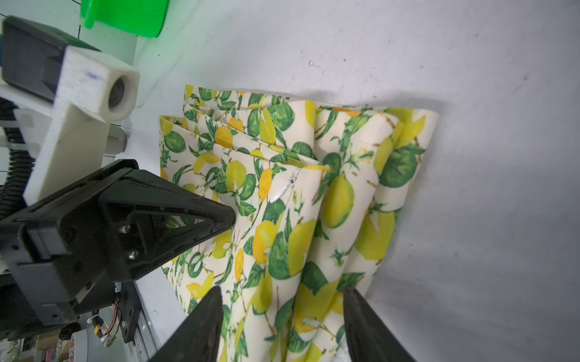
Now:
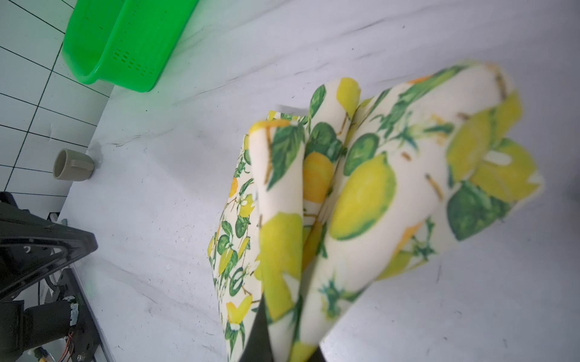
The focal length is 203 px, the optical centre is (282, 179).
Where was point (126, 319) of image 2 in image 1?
[158, 280]
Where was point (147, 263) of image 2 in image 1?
hidden
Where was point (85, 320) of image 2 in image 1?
[128, 288]
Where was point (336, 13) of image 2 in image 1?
out of view
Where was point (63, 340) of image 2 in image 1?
[112, 308]
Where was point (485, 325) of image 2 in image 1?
out of view
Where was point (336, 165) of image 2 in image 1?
moved
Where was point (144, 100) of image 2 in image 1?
[156, 48]
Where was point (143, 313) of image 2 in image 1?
hidden
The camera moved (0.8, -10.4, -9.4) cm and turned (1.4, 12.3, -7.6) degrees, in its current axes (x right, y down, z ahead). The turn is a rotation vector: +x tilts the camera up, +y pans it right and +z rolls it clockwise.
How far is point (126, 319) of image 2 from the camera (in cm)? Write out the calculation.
Match in image 1: (158, 280)
Lens distortion: small, but non-square pixels can throw off triangulation
Estimated depth ~ 33.4 cm
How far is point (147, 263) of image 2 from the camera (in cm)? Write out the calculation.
Match in image 1: hidden, so can't triangulate
Estimated depth ~ 33.3 cm
